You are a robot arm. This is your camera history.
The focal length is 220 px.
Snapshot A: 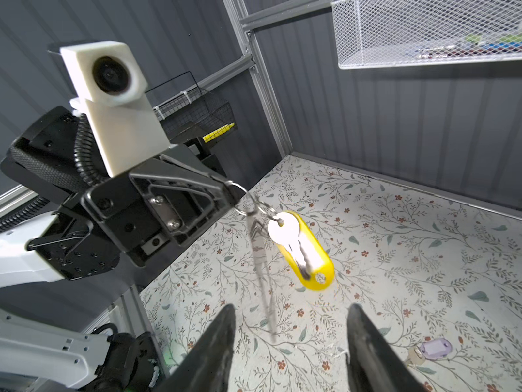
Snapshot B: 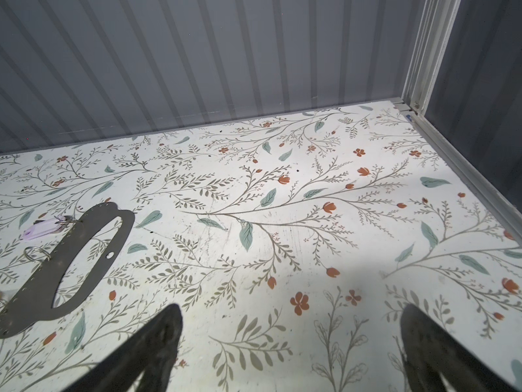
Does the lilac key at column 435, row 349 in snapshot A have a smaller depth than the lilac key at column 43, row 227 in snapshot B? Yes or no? no
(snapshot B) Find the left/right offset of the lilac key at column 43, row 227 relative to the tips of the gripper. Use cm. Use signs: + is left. 31.5
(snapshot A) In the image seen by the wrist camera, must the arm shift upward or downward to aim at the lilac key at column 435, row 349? down
